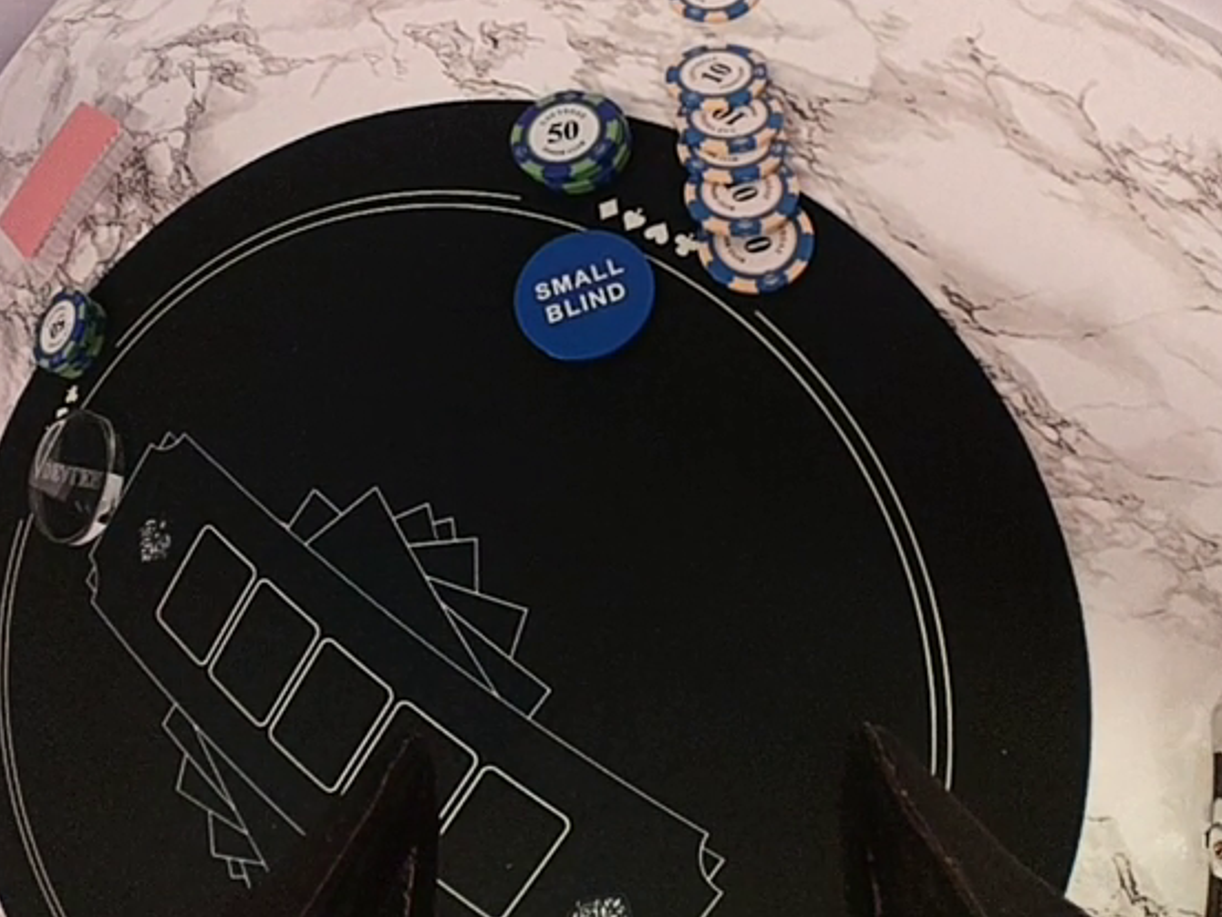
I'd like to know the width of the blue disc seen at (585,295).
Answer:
48 mm
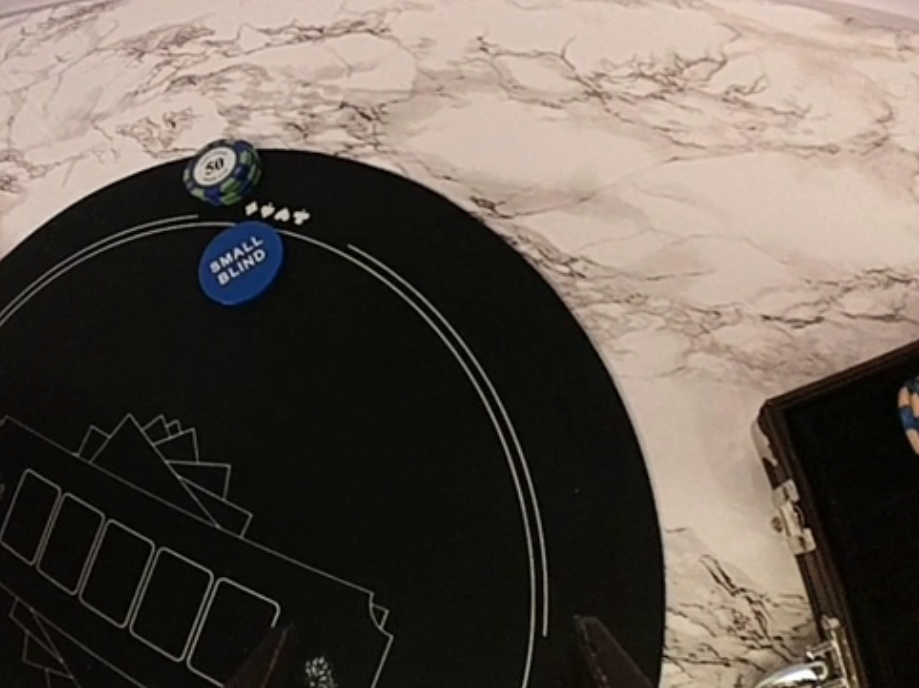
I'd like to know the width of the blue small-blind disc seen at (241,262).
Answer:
49 mm
